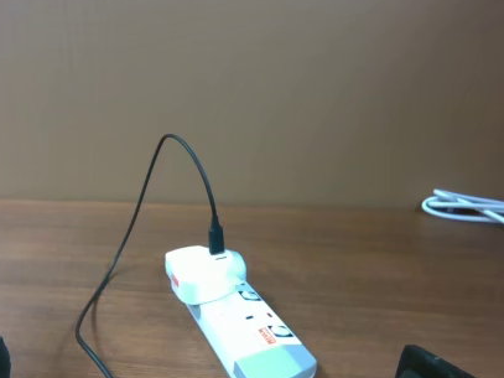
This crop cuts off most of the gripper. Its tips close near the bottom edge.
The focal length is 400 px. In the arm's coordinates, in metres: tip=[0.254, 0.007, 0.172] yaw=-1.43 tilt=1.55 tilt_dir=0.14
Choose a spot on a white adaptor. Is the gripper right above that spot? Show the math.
White adaptor: pixel (269, 361)
Spot straight below the gripper: below the image
Gap right in the image ≈ 0.052 m
Gap up in the image ≈ 0.163 m
Image right, in the arm's axes = (cos(yaw), sin(yaw)) = (cos(-1.43), sin(-1.43)) = (0.140, -0.990)
Image up, in the arm's axes = (-sin(yaw), cos(yaw)) = (0.990, 0.140)
Move = gap right · image right + gap up · image up = 0.052 · (0.140, -0.990) + 0.163 · (0.990, 0.140) = (0.169, -0.029) m
Target = tip + move = (0.254, 0.007) + (0.169, -0.029) = (0.423, -0.022) m
Length of the move = √(0.169² + (-0.029)²) = 0.171 m
Lined up (within 0.02 m)? 0.171 ≥ 0.02, so no
